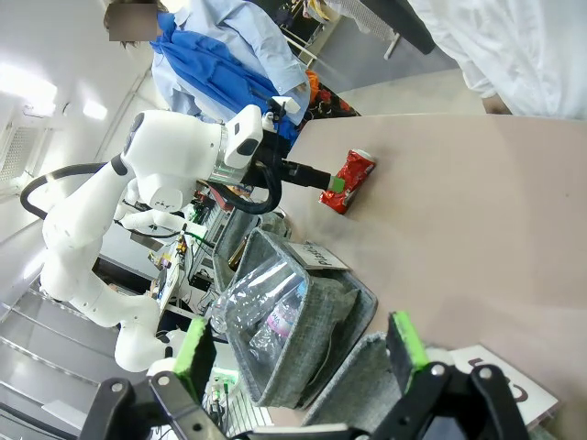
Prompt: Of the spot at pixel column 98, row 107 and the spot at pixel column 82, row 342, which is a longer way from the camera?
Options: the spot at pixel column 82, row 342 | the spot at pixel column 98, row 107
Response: the spot at pixel column 98, row 107

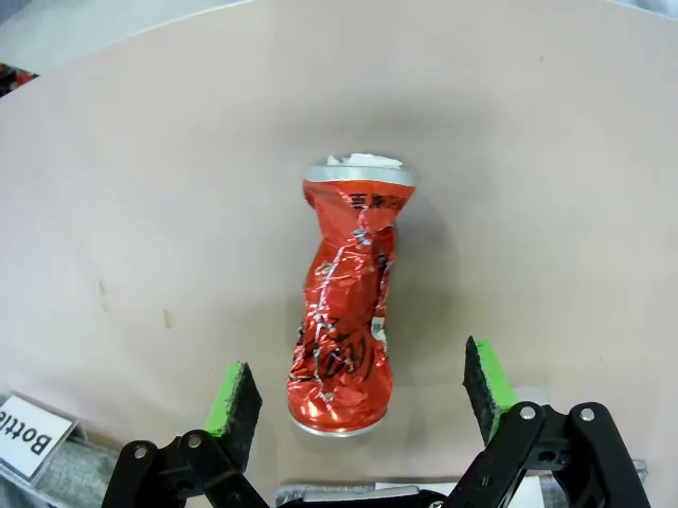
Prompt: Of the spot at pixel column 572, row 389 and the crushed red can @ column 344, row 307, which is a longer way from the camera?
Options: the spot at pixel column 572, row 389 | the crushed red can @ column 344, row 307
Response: the spot at pixel column 572, row 389

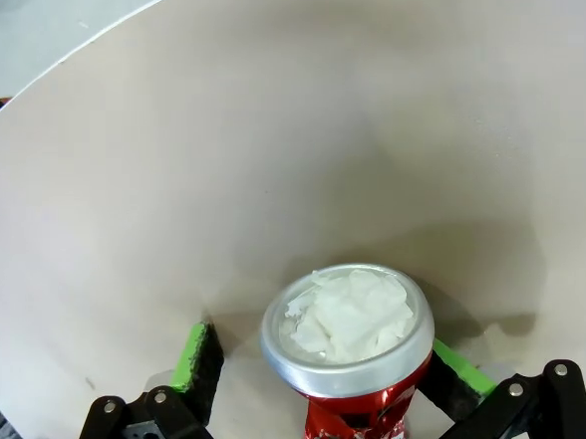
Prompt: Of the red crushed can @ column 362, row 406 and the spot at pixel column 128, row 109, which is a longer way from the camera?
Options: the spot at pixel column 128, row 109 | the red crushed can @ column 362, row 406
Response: the spot at pixel column 128, row 109

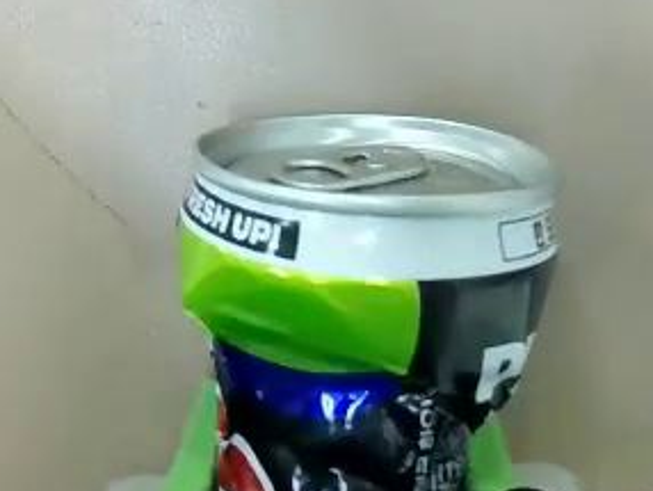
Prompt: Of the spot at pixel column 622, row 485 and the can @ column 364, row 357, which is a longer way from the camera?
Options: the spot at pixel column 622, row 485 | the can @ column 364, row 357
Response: the spot at pixel column 622, row 485

